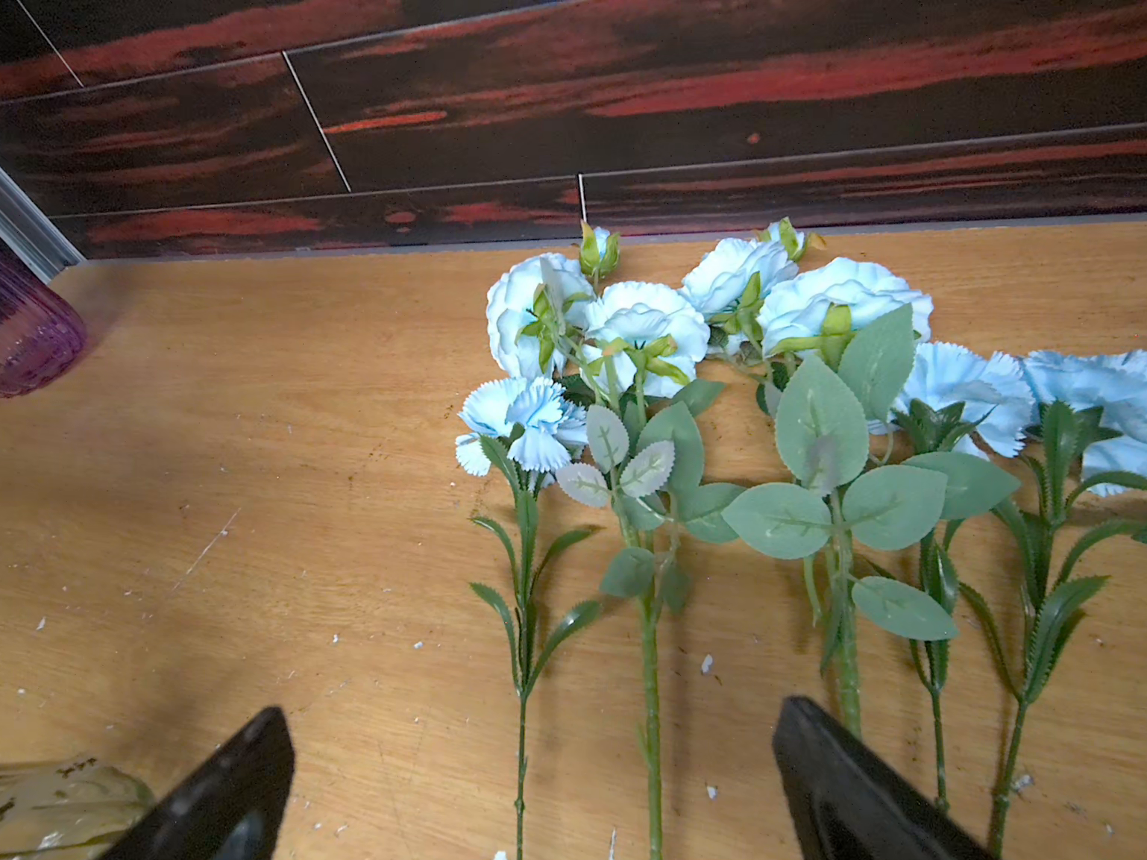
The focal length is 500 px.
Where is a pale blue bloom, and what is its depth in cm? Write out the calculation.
Position in the image: (508, 402)
Edge pixels: (470, 428), (584, 422)
Size in the image = sqrt((584 - 470)^2 + (428 - 422)^2) = 114 px
Actual size: about 6.1 cm
Distance from the camera = focal length * actual size / size in the image = 500 * 6.1 / 114 = 26.8 cm
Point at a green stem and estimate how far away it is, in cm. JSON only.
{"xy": [1010, 762], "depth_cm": 18.3}
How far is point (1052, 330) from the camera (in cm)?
29.2
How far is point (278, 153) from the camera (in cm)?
47.1
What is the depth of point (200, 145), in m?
0.485
